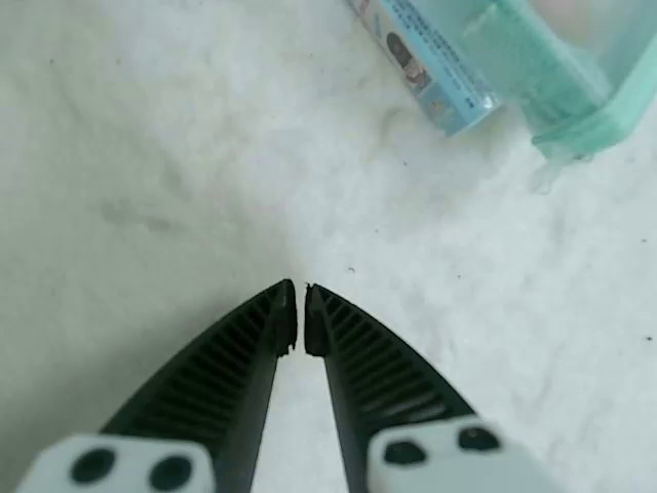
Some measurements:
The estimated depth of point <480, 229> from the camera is 171 mm.
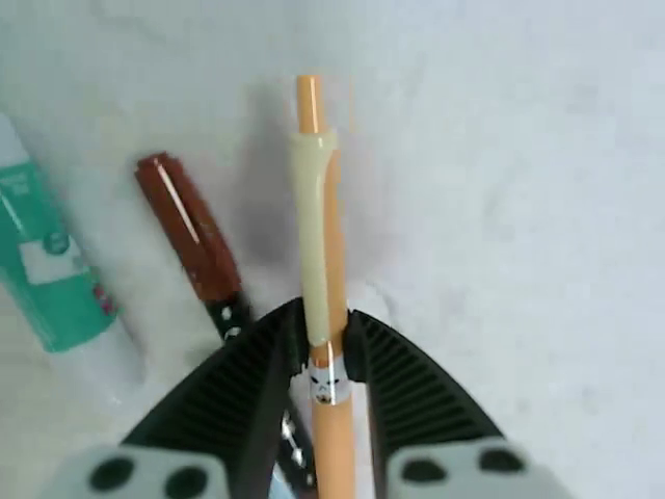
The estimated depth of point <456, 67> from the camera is 125 mm.
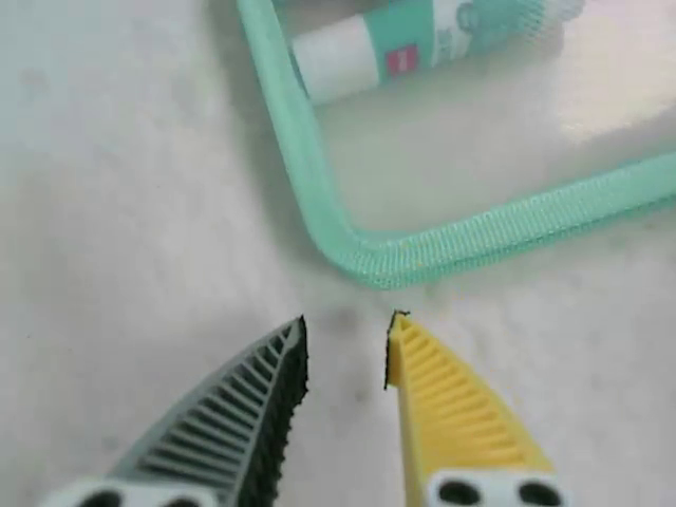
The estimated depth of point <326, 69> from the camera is 161 mm.
